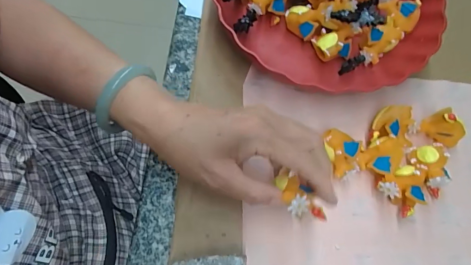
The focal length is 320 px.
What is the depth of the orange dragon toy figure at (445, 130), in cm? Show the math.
Edges: (425, 118), (456, 145)
Actual size ≈ 4.0 cm
Apparent size = √((456 − 425)² + (145 − 118)²) = 41 px
Depth = focal length × actual size / apparent size = 320 × 4.0 / 41 = 31.2 cm
